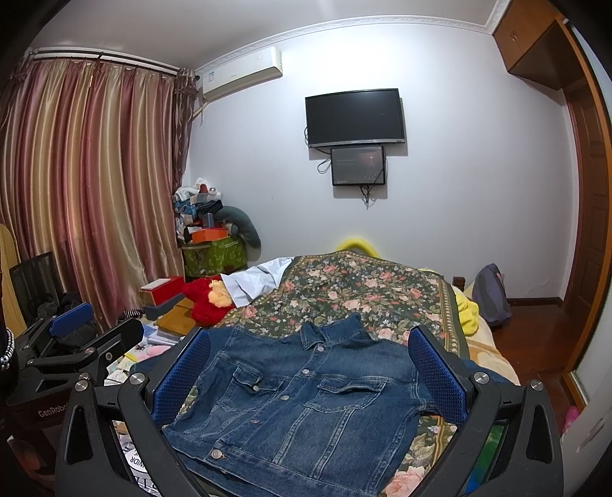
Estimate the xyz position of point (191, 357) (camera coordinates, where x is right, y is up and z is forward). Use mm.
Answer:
(-51, -44, 87)

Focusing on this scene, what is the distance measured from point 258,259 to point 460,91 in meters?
2.359

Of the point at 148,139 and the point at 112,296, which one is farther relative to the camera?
the point at 148,139

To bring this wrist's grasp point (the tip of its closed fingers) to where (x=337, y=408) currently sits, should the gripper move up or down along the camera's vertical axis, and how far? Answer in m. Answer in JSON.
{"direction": "down", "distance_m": 0.202}

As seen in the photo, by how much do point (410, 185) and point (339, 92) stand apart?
927mm

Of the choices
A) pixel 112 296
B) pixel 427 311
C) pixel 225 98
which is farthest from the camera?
pixel 225 98

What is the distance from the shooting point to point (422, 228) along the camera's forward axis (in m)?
1.640

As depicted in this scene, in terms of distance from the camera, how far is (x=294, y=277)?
1.030 metres

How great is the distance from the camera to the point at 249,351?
22.72 inches

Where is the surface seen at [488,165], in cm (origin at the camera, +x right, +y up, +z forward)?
(138.5, 70.9, 130.4)

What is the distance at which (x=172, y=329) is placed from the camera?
0.801 meters

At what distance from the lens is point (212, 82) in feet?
5.612

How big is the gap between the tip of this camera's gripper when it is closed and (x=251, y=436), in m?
0.285

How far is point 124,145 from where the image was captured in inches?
54.15

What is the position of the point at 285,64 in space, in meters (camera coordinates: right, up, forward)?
(-0.203, 1.754, 1.594)

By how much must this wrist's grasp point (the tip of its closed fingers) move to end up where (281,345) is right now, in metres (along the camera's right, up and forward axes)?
(-0.077, -0.211, 0.497)

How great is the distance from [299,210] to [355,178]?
21.43 inches

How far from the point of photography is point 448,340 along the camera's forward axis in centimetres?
48.8

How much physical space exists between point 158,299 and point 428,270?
4.801 feet

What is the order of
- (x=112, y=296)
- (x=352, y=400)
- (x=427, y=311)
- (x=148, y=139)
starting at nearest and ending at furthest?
(x=352, y=400), (x=427, y=311), (x=112, y=296), (x=148, y=139)

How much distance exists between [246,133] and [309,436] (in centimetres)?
224.0

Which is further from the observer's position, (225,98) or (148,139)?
(225,98)

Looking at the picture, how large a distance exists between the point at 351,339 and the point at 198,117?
261.9 cm

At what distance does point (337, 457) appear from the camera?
0.721ft

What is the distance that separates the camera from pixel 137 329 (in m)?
0.123

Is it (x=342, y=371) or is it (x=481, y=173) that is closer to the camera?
(x=342, y=371)

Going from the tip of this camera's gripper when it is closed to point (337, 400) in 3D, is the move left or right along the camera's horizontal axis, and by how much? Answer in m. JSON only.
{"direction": "right", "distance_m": 0.050}
